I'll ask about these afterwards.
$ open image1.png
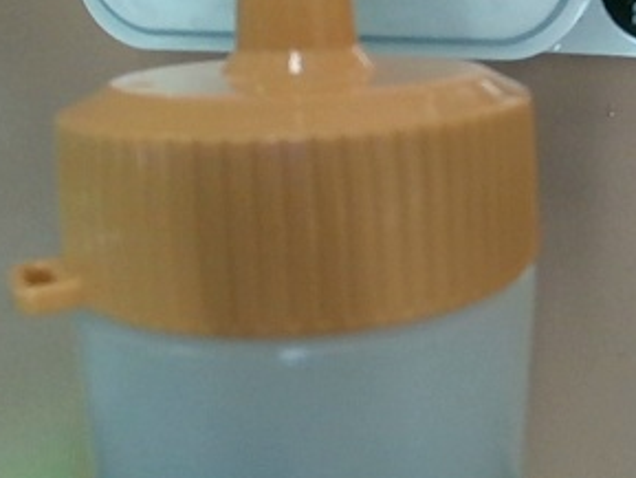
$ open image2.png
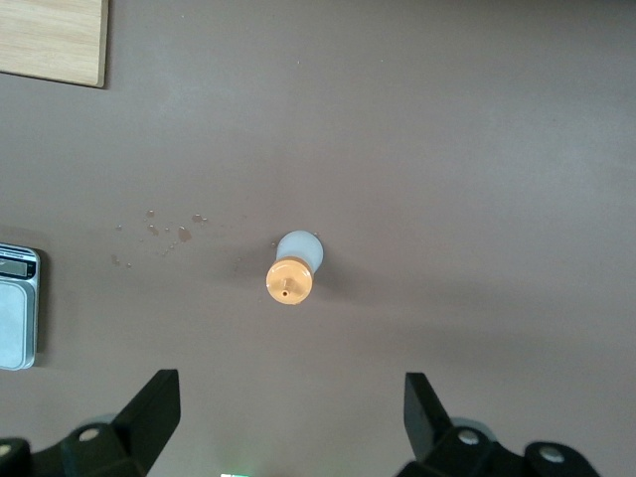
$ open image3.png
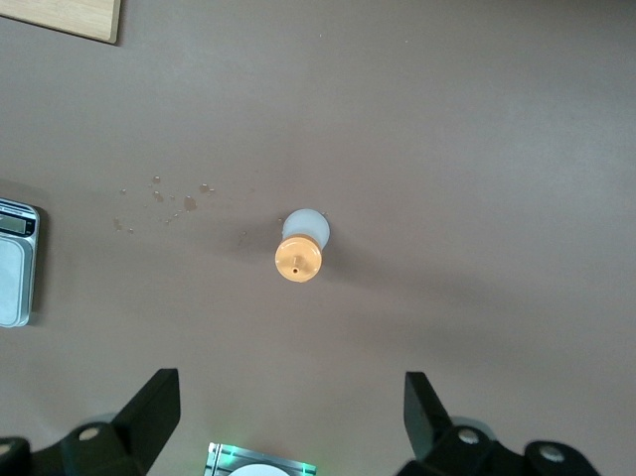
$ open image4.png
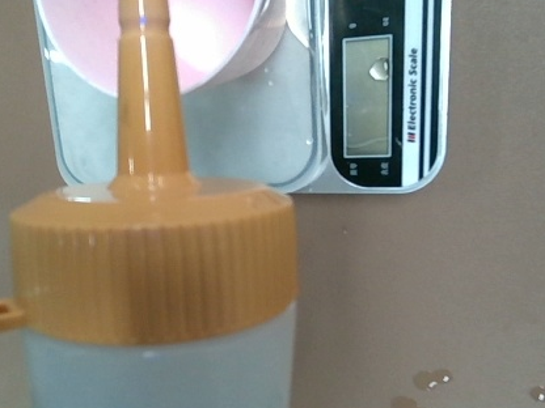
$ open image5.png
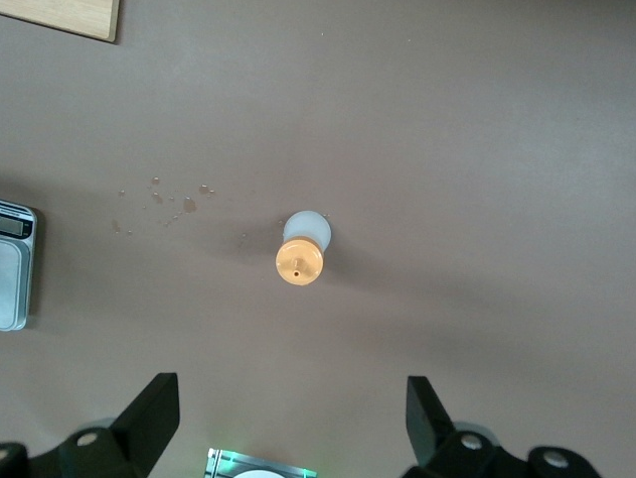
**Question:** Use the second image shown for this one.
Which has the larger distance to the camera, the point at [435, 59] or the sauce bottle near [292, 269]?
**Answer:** The point at [435, 59].

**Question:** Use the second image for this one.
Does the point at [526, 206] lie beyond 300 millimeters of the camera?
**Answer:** yes

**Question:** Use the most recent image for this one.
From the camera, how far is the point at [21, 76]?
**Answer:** It's 557 millimeters away.

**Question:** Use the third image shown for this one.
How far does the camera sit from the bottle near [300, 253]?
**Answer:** Its depth is about 434 millimeters.

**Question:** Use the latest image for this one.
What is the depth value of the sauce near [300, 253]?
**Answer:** Roughly 433 millimeters.

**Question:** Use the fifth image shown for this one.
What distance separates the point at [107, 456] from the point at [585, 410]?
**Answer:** Looks like 776 millimeters.

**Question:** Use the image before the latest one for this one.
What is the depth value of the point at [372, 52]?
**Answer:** Looks like 237 millimeters.

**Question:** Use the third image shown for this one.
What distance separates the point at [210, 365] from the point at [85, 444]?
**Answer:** They're about 584 millimeters apart.

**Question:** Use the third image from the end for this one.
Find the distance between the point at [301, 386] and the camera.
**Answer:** About 653 millimeters.

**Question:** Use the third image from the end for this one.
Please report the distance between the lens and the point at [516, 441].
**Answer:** Looks like 667 millimeters.

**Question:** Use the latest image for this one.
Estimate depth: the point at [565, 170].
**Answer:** I'd estimate 560 millimeters.

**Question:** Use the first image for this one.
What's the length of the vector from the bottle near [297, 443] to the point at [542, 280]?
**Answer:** Around 212 millimeters.

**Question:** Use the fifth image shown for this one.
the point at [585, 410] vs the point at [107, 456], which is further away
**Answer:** The point at [585, 410] is further away.

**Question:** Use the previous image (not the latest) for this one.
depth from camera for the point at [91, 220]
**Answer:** The depth is 77 millimeters.

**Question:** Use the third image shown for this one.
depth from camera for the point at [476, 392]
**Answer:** Looks like 647 millimeters.

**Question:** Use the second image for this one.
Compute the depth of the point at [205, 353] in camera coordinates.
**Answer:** 633 millimeters, roughly.

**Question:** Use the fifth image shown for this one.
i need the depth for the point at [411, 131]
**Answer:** 555 millimeters or so.

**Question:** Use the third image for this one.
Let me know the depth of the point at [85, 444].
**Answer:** The point at [85, 444] sits about 100 millimeters away.

